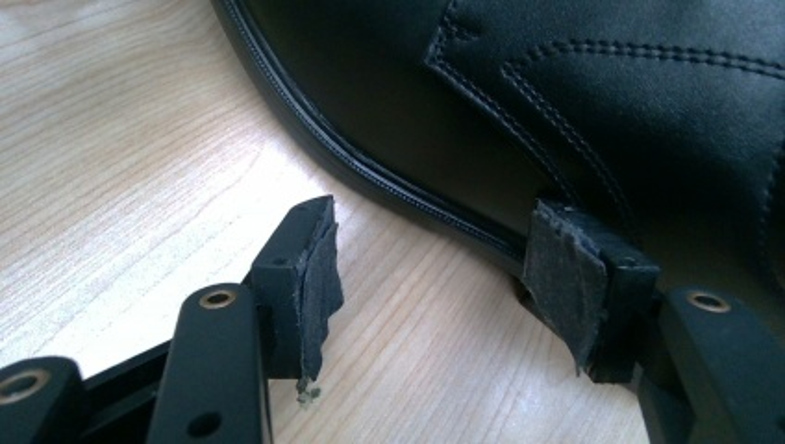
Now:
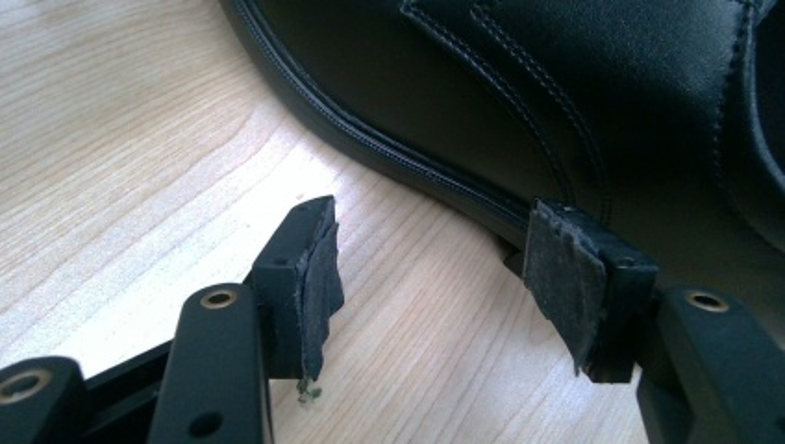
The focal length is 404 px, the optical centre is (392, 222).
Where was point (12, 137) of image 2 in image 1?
[11, 185]
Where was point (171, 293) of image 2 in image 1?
hidden
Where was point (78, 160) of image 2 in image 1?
[82, 207]
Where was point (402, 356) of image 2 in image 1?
[422, 404]
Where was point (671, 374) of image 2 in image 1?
on the gripper
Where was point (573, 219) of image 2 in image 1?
on the gripper
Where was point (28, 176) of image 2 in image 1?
[30, 227]
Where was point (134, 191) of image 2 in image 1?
[141, 239]
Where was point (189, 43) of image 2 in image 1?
[194, 76]
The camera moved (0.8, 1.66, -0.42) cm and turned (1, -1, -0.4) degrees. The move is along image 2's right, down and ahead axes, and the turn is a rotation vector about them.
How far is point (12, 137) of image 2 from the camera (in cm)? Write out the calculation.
In image 1: (11, 185)
Lens distortion: small
Without the rotation = (11, 185) rotated by (-1, 1, 0.4) degrees = (25, 190)
Shift in y = 190 - 137 = 53 px
Pixels from centre = 190 - 222 = -32 px
Depth = (focal length * move down - pixels from centre * move ahead) / shift = (404 * 1.66 - (-32) * (-0.42)) / 53 = (670.64 - 13.44) / 53 = 657.2 / 53 = 12.4 cm
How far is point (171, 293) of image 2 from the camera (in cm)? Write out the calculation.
In image 1: hidden, so can't triangulate
Depth ~ 12.0 cm
